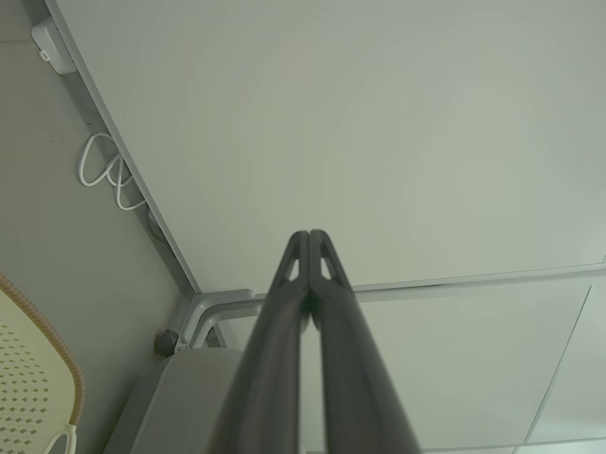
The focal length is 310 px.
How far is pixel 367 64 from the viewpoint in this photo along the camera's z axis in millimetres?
572

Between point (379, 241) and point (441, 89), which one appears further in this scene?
point (379, 241)

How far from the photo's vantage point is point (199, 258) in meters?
0.898

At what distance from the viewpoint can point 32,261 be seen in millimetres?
551

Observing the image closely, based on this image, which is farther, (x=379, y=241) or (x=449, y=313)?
(x=449, y=313)

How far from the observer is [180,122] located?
0.661 meters

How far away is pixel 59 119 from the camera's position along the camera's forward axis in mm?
630

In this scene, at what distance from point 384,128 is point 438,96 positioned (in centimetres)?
12.2

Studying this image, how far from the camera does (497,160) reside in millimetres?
669

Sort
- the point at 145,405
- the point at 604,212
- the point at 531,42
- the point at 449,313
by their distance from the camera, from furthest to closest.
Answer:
the point at 449,313, the point at 604,212, the point at 145,405, the point at 531,42

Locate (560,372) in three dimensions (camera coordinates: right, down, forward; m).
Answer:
(0.945, 0.537, 1.065)

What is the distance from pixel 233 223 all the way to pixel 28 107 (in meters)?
0.463

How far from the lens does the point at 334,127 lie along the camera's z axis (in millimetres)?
648

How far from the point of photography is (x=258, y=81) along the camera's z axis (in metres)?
0.602

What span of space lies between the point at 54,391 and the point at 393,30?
0.783 metres

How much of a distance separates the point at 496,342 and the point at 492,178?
0.636 metres

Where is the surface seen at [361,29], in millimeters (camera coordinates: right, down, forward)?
(106, -359, 539)
